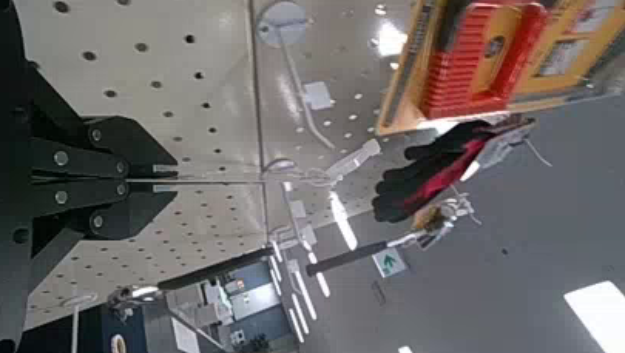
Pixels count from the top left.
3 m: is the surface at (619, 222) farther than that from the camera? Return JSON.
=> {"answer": false}
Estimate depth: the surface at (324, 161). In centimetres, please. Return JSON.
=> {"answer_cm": 39.9}
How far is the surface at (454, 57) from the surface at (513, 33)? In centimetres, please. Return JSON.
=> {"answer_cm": 5.3}
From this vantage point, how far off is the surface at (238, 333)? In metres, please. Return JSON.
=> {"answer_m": 4.658}
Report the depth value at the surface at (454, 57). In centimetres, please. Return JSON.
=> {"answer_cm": 19.1}
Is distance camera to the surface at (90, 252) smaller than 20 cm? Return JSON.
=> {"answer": false}
